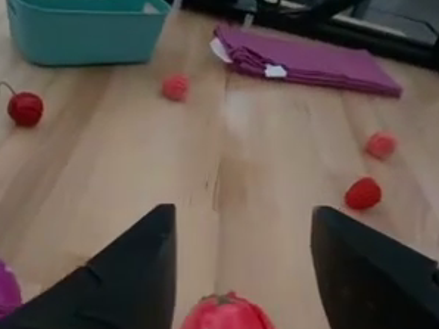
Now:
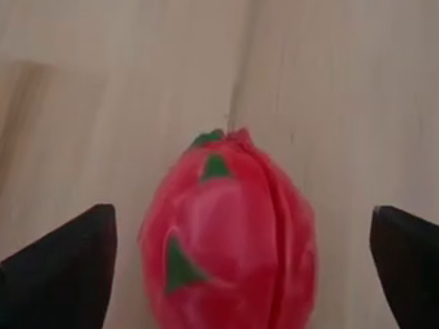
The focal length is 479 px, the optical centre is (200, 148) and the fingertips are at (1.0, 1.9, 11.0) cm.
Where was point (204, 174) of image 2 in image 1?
[218, 304]
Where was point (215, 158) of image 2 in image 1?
[223, 299]
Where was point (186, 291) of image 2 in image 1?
out of view
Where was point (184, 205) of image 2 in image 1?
[210, 319]
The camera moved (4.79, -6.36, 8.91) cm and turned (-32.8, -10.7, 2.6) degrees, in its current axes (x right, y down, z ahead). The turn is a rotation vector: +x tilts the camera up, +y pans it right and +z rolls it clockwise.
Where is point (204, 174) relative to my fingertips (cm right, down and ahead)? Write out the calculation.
In image 1: (218, 304)
Lens distortion: small
Corrected for the turn = (218, 304) rotated by (32.8, 10.7, -2.6) degrees = (312, 18)
Disparity in y = 18 − 174 = -156 px
Pixels from centre = 18 − 148 = -130 px
Depth = (focal length × move down − pixels from centre × move ahead) ÷ disparity = (479 × (-6.36) − (-130) × 8.91) ÷ (-156) = (-3046.44 − (-1158.3)) ÷ (-156) = -1888.14 ÷ (-156) = 12.1 cm
Right of the camera = (x − centre x) × depth ÷ focal length = (204 − 200) × 12.1 ÷ 479 = 0.1 cm
Down from the camera = (y − centre y) × depth ÷ focal length = (174 − 148) × 12.1 ÷ 479 = 0.7 cm
Offset = (right, down, depth) − fingertips = (0.1, 0.7, 12.1) − (1.0, 1.9, 11.0) = (-0.9, -1.2, 1.1) cm
Would the fingertips close on that exact spot? no
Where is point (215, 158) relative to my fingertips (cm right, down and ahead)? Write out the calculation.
In image 1: (223, 299)
Lens distortion: small
Corrected for the turn = (223, 299) rotated by (32.8, 10.7, -2.6) degrees = (317, 13)
Disparity in y = 13 − 158 = -145 px
Pixels from centre = 13 − 148 = -135 px
Depth = (focal length × move down − pixels from centre × move ahead) ÷ disparity = (479 × (-6.36) − (-135) × 8.91) ÷ (-145) = (-3046.44 − (-1202.85)) ÷ (-145) = -1843.59 ÷ (-145) = 12.7 cm
Right of the camera = (x − centre x) × depth ÷ focal length = (215 − 200) × 12.7 ÷ 479 = 0.4 cm
Down from the camera = (y − centre y) × depth ÷ focal length = (158 − 148) × 12.7 ÷ 479 = 0.3 cm
Offset = (right, down, depth) − fingertips = (0.4, 0.3, 12.7) − (1.0, 1.9, 11.0) = (-0.6, -1.6, 1.7) cm
Would the fingertips close on that exact spot? no
